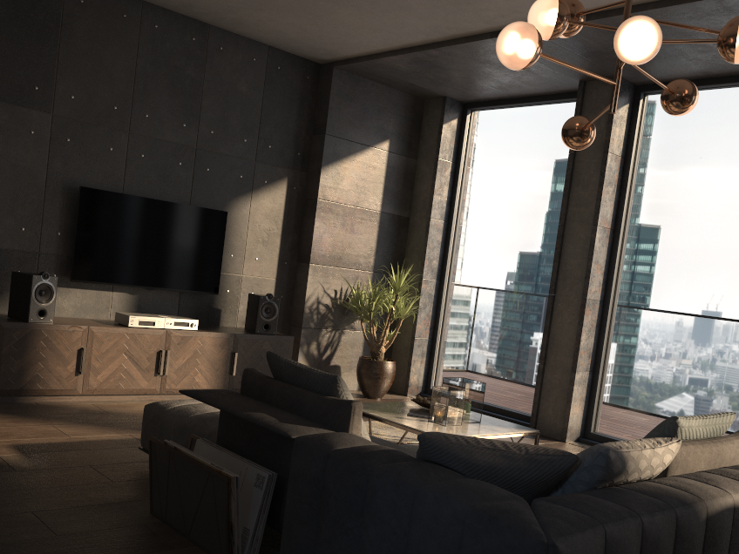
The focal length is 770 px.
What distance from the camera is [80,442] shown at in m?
4.44

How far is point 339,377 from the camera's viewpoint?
118 inches

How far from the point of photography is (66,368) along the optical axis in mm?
5462

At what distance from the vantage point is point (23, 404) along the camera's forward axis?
5.23m

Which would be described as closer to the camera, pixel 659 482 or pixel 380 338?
pixel 659 482

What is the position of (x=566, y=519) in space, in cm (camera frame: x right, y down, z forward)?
(54, 66, 204)

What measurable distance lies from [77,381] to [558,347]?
3.80 m

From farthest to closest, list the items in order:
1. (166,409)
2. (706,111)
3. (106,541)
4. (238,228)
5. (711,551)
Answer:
1. (238,228)
2. (706,111)
3. (166,409)
4. (106,541)
5. (711,551)

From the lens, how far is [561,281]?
6.50 metres

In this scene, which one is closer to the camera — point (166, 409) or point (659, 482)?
point (659, 482)

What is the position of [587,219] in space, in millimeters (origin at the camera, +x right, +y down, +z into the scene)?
(1807, -478, 6373)

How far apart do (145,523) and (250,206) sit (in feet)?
13.3

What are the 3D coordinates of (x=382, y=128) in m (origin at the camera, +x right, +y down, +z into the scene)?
(0.13, -1.44, 7.63)

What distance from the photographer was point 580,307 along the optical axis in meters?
6.30

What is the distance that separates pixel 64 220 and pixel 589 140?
153 inches

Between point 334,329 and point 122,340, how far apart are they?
7.50 feet

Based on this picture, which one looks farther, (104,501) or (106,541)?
(104,501)

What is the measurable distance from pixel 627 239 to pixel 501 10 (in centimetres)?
221

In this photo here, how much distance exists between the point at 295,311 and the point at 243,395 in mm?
3945

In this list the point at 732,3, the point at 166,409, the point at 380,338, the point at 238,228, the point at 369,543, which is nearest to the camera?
the point at 369,543

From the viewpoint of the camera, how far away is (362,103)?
7433mm

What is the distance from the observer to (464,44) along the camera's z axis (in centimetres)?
601

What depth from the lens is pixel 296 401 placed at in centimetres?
307
